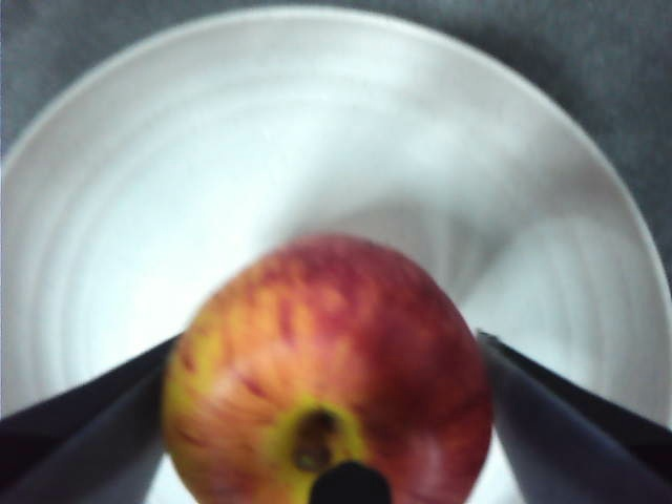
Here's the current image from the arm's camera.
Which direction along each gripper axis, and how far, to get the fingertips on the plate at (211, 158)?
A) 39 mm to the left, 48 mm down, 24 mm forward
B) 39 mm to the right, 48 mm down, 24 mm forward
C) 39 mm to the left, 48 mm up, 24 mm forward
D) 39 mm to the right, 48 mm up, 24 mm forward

C

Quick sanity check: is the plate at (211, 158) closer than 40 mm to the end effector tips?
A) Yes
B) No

B

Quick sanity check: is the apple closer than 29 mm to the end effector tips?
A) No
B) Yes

A

